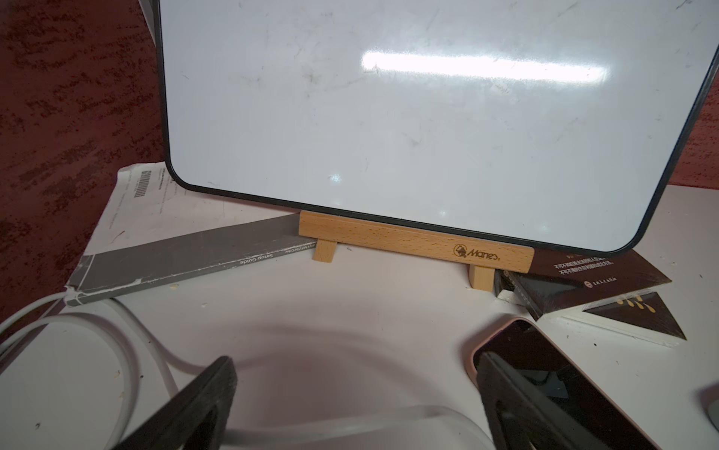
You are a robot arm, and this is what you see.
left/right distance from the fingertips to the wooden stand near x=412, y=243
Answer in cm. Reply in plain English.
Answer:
4.6cm to the right.
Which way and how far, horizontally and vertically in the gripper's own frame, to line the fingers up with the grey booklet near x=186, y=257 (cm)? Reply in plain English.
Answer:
Go 15.5cm to the left and 4.2cm down.
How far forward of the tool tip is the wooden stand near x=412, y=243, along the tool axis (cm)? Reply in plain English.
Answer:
11.5cm in the pointing direction.
